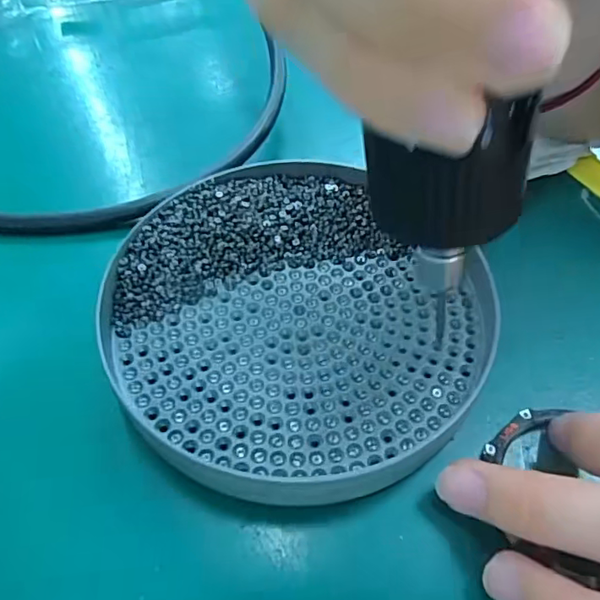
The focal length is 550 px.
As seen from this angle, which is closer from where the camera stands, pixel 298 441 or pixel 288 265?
pixel 298 441

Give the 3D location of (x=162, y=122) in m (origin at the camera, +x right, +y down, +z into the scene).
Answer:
(-0.092, -0.118, 0.374)

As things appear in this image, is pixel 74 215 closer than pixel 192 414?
No

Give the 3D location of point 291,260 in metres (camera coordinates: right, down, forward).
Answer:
(-0.003, -0.013, 0.180)

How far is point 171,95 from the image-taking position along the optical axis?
36.5 centimetres

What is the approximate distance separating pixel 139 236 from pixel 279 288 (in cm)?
4.7

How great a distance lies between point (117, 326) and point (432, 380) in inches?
3.71

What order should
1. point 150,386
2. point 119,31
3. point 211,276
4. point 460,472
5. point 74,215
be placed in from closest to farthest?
point 460,472 < point 150,386 < point 211,276 < point 74,215 < point 119,31

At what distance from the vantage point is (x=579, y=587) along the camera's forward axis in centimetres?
10.8

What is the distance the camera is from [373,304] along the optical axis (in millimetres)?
171

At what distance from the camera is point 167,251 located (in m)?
0.175

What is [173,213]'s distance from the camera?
0.180 m

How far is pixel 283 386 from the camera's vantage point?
15.3cm

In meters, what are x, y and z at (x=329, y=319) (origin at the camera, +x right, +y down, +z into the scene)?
(0.009, 0.006, 0.168)

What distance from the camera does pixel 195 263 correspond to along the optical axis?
6.90 inches

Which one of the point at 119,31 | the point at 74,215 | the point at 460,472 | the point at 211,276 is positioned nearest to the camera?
the point at 460,472

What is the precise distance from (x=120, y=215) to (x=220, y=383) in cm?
8.2

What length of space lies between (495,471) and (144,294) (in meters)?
0.111

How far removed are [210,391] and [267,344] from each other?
2.2 centimetres

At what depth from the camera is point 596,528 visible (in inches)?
4.20

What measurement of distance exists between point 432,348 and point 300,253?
0.175 ft

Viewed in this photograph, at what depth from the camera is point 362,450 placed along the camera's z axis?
0.142 meters
